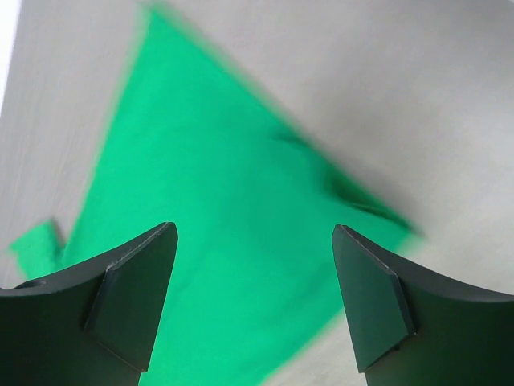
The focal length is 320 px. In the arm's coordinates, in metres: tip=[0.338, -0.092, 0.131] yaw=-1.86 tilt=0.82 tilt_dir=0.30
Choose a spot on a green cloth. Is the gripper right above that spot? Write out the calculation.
Green cloth: pixel (198, 156)
Spot straight below the gripper: (330, 188)
Offset right in the image ≈ -0.129 m
Offset up in the image ≈ 0.018 m
Image right, in the arm's axes = (cos(yaw), sin(yaw)) = (cos(-1.86), sin(-1.86)) = (-0.285, -0.958)
Image up, in the arm's axes = (-sin(yaw), cos(yaw)) = (0.958, -0.285)
Move = offset right × image right + offset up × image up = -0.129 × (-0.285, -0.958) + 0.018 × (0.958, -0.285) = (0.054, 0.118) m
Target = tip + move = (0.338, -0.092) + (0.054, 0.118) = (0.392, 0.026) m
Length of the move = √(0.054² + 0.118²) = 0.130 m
Lined up (within 0.02 m)? 0.130 ≥ 0.02, so no
